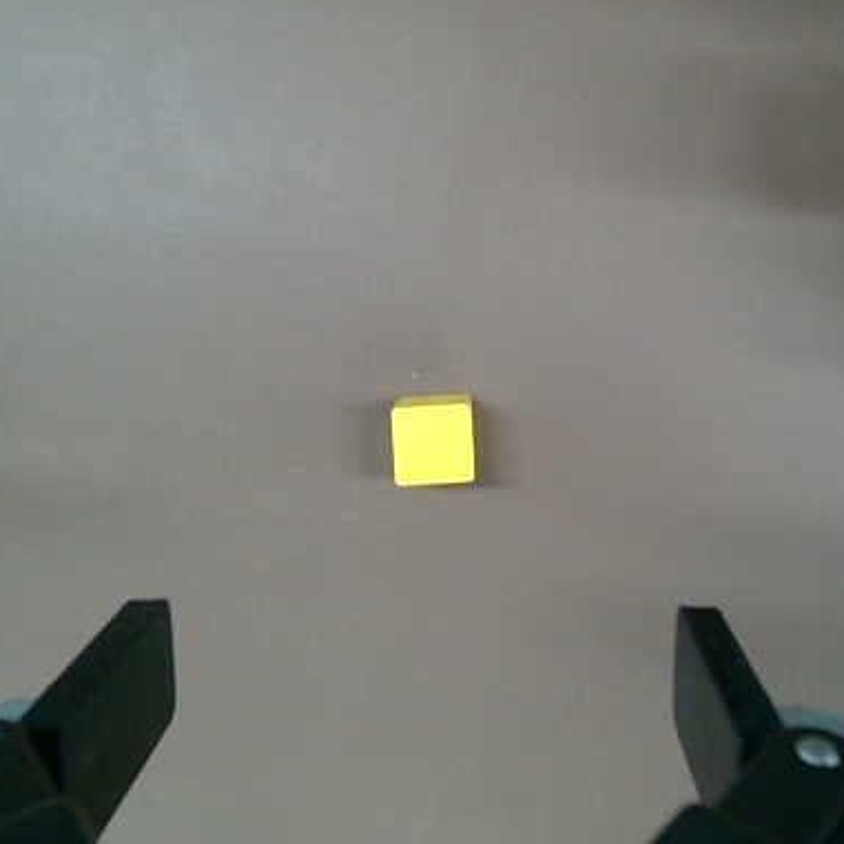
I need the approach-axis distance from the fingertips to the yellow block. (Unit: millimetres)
358 millimetres.
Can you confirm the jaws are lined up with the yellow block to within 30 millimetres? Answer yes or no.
No.
